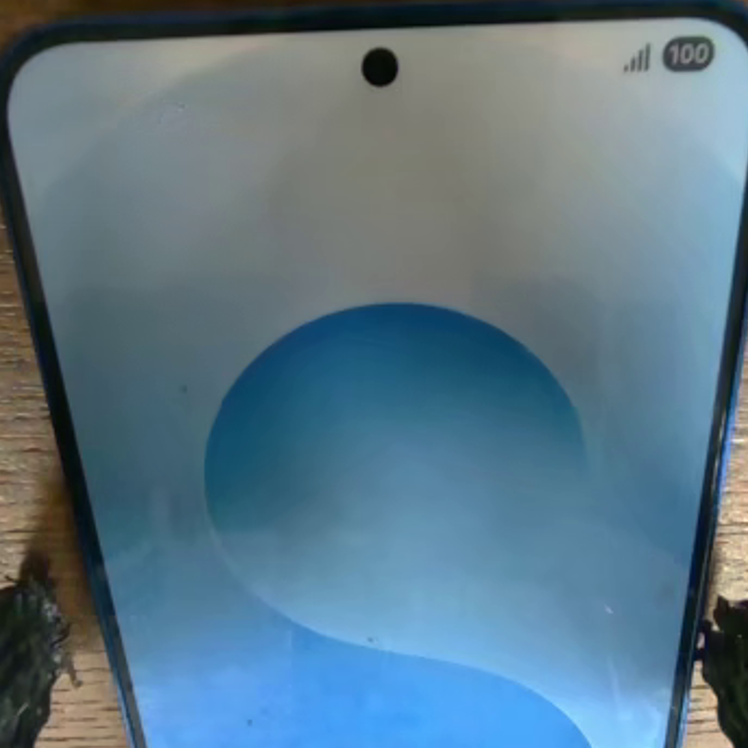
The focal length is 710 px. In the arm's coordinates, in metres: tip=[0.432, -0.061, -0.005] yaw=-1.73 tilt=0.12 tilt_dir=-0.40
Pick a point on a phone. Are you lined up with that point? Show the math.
Phone: at (388, 218)
Where the gripper would land: (390, 631)
Offset right in the image ≈ -0.001 m
Offset up in the image ≈ 0.056 m
Image right, in the arm's axes = (cos(yaw), sin(yaw)) = (cos(-1.73), sin(-1.73)) = (-0.159, -0.987)
Image up, in the arm's axes = (-sin(yaw), cos(yaw)) = (0.987, -0.159)
Move = offset right × image right + offset up × image up = -0.001 × (-0.159, -0.987) + 0.056 × (0.987, -0.159) = (0.055, -0.008) m
Target = tip + move = (0.432, -0.061) + (0.055, -0.008) = (0.487, -0.069) m
Distance to move = √(0.055² + (-0.008)²) = 0.056 m
Lined up (within 0.02 m)? 0.056 ≥ 0.02, so no
